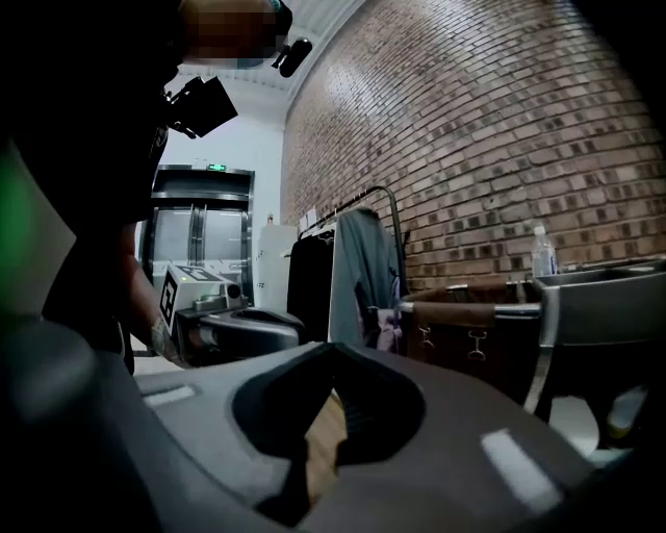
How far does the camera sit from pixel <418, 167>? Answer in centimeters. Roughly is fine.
67 centimeters
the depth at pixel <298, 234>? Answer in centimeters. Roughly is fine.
206 centimeters
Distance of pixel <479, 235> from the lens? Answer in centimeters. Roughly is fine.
48 centimeters
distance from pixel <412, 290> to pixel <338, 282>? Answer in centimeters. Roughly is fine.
46 centimeters
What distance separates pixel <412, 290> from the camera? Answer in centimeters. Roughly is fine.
75 centimeters
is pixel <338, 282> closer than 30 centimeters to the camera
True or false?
false
